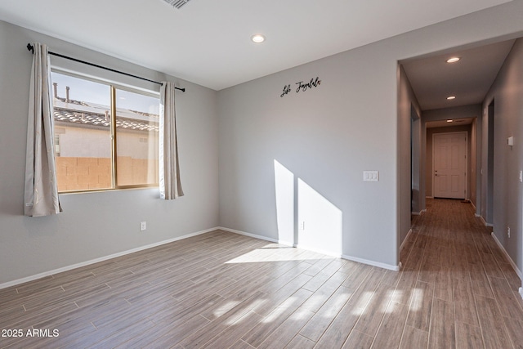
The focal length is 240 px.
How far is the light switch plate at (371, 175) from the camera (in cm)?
304.9
